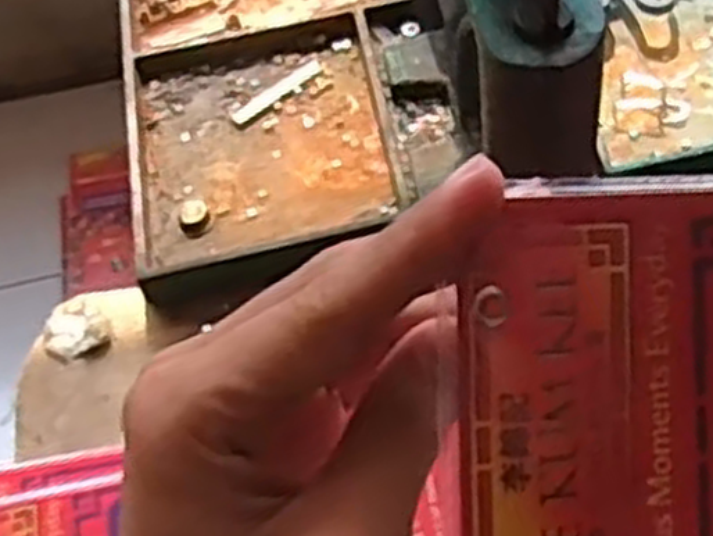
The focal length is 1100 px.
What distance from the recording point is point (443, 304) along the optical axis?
0.239 m

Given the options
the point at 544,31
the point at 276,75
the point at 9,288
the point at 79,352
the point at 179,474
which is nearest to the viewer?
the point at 179,474

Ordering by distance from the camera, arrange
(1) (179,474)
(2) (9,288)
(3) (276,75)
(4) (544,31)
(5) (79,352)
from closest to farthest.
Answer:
(1) (179,474) → (4) (544,31) → (5) (79,352) → (3) (276,75) → (2) (9,288)

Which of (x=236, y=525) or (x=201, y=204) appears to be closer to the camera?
(x=236, y=525)

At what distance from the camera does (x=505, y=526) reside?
0.242 meters

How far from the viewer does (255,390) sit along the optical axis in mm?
226

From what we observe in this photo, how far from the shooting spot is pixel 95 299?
1.787 ft

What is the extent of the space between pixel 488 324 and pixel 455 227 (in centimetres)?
2.8

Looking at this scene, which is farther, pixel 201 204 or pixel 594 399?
pixel 201 204

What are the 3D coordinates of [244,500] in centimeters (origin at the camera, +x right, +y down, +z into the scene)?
(-2.2, 4.7, 23.2)

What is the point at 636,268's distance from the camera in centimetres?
23.6

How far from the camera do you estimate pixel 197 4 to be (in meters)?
0.635

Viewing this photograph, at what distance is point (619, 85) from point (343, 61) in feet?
0.490

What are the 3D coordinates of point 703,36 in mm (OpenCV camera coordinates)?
(188, -125, 571)

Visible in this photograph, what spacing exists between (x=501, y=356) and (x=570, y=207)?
0.035 m

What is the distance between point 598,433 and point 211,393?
3.28 inches

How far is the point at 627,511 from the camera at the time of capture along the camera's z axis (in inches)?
9.56

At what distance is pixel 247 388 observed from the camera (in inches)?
8.90

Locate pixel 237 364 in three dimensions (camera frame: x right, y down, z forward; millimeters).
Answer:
(-23, 19, 227)

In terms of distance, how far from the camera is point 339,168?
0.555 meters

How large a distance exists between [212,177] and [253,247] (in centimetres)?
5.0

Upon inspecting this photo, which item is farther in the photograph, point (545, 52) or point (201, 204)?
point (201, 204)

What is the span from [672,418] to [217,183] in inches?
14.05
